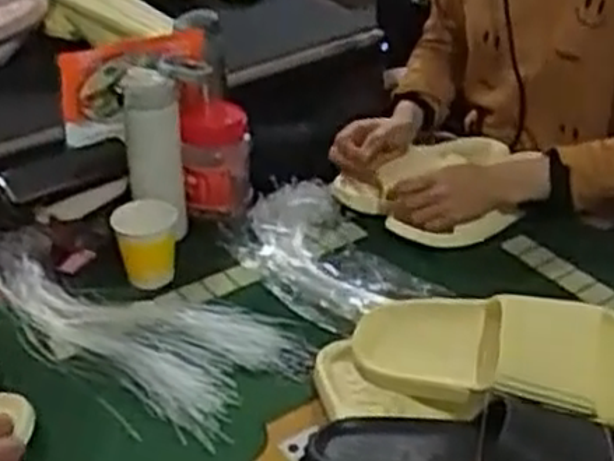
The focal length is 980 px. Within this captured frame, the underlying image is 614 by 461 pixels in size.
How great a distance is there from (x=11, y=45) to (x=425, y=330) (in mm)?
723

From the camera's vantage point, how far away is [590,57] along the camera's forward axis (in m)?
1.089

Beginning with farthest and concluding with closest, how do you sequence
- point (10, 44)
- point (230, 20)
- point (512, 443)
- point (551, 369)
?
1. point (230, 20)
2. point (10, 44)
3. point (551, 369)
4. point (512, 443)

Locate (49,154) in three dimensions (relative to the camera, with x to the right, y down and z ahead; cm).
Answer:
(-30.3, -9.0, 115.9)

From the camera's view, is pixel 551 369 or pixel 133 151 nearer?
pixel 551 369

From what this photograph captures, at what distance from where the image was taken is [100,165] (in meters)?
1.137

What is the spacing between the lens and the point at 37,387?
95.5 centimetres

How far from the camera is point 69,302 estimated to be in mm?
1053

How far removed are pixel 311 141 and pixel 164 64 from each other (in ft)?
0.802

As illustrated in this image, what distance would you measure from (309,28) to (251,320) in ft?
1.645

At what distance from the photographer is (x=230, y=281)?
1.084 meters

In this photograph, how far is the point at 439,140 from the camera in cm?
124.1

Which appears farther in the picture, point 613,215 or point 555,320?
point 613,215

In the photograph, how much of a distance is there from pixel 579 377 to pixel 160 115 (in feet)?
1.759

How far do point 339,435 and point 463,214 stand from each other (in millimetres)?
400

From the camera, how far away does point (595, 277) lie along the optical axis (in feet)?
3.451

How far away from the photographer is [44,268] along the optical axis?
109.0 centimetres

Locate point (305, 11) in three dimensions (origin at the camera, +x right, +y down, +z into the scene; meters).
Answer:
(-0.002, -0.308, 1.365)

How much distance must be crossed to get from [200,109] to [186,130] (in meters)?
0.030

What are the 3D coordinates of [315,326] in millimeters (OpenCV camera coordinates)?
(9, 97, 1001)

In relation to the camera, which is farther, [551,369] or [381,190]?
[381,190]

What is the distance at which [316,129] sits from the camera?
1.233m

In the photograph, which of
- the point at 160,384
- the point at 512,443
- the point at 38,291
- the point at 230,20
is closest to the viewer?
the point at 512,443
